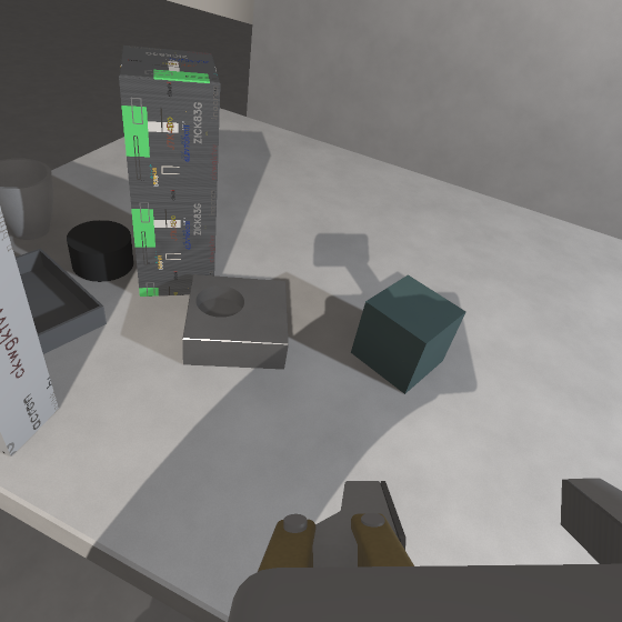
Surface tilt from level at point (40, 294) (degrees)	0°
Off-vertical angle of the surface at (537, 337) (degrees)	90°
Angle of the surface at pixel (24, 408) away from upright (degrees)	0°
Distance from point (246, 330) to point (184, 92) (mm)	158 millimeters
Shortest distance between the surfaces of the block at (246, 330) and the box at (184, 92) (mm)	5 millimeters
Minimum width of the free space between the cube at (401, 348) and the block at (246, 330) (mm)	53 millimeters
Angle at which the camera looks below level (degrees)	41°
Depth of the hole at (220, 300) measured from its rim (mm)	13 millimeters
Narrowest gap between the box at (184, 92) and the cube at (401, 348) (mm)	124 millimeters
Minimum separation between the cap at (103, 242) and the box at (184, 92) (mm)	5 millimeters
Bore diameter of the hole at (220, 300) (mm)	36 millimeters
